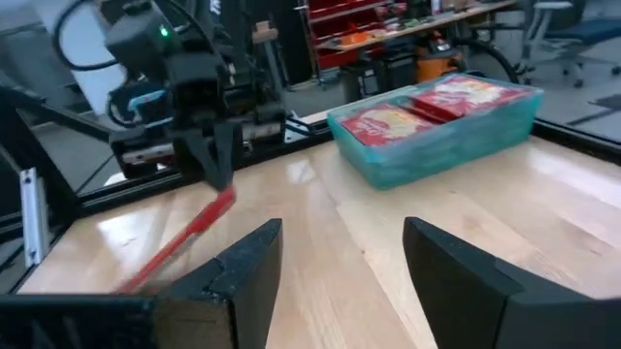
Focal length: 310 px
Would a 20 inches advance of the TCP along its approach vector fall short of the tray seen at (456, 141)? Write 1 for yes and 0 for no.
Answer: 0
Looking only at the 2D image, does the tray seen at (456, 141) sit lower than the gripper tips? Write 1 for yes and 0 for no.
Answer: 0.
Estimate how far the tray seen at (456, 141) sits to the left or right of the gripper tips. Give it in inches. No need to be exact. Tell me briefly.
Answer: Best guess: 7 inches to the right.
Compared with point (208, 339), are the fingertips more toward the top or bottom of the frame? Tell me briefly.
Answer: The fingertips are nearer the top of the frame than point (208, 339).
